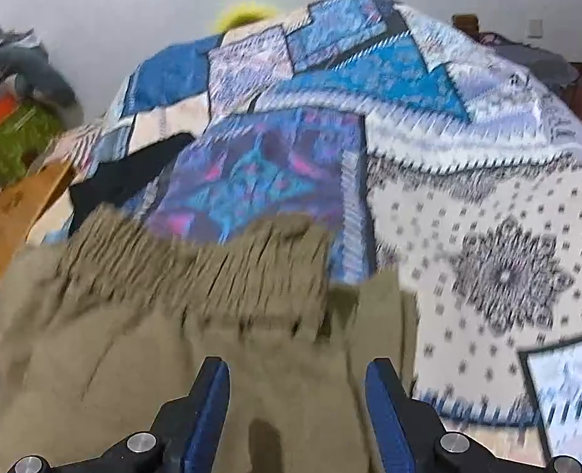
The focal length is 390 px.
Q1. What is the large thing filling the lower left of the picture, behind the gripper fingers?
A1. A rumpled olive-tan piece of fabric, possibly clothing

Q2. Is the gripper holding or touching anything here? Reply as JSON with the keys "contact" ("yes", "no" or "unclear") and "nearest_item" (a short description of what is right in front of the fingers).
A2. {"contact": "unclear", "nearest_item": "crumpled olive-tan fabric"}

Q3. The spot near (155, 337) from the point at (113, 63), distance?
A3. 173.1cm

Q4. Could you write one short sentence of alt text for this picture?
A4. Two dark gripper fingers reach toward a crumpled olive-tan cloth item lying on a colorful patchwork-patterned cover.

